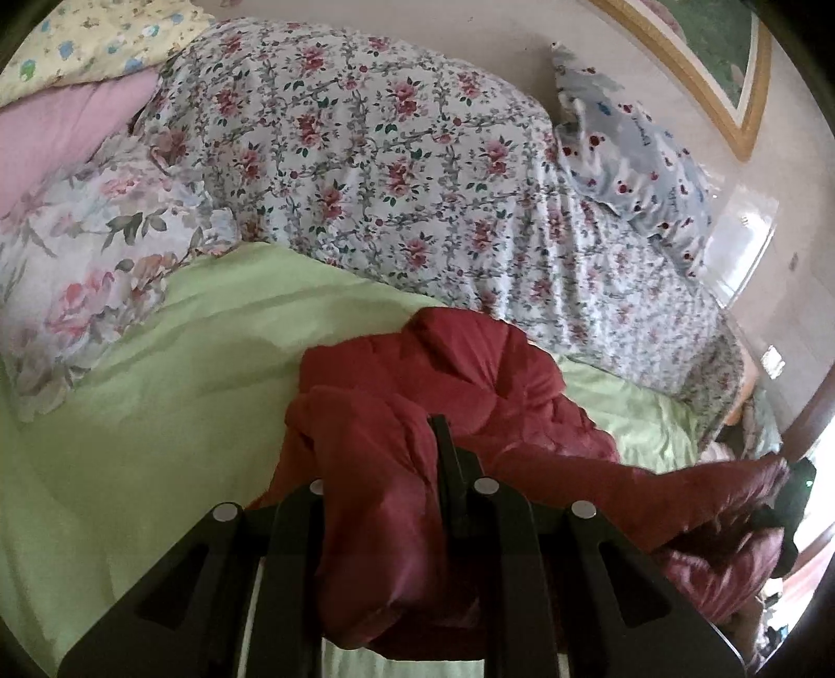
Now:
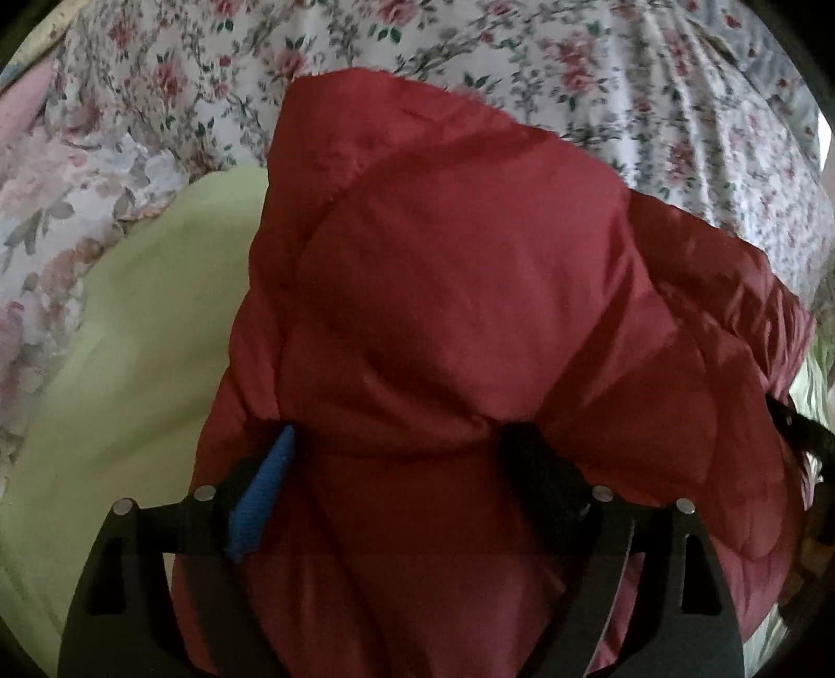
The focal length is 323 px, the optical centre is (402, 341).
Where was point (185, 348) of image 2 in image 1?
[252, 346]
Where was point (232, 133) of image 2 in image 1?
[281, 221]
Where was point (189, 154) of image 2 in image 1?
[245, 220]
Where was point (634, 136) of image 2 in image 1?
[511, 274]
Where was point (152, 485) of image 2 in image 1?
[227, 412]
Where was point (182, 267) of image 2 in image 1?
[247, 300]
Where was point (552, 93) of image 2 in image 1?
[465, 249]
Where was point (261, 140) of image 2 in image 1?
[297, 232]
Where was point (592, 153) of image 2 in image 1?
[481, 283]
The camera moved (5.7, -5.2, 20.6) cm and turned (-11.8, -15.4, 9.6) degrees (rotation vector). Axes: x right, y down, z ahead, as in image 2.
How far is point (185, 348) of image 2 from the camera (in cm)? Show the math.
Same point in image 1: (252, 346)
Lens distortion: too large to triangulate
Estimated depth: about 16.9 cm
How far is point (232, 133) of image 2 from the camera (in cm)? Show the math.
Same point in image 1: (281, 221)
Lens distortion: too large to triangulate
Estimated depth: about 22.0 cm
